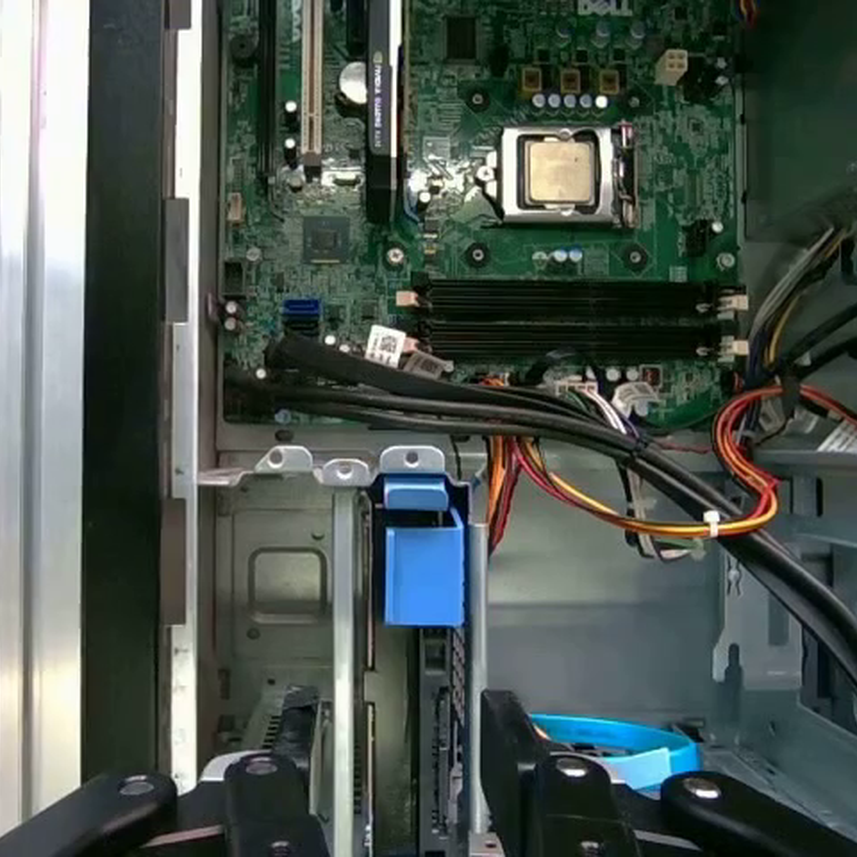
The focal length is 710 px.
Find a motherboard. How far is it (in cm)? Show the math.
Position in the image: (477, 186)
Edges: (225, 212), (736, 212)
Span in the image = 736 − 225 = 511 px
Actual span ≈ 24.3 cm
Distance = focal length × actual span ÷ span in the image = 710 × 24.3 ÷ 511 = 33.8 cm
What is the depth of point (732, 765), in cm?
30.9
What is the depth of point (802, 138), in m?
0.301
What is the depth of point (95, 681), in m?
0.169
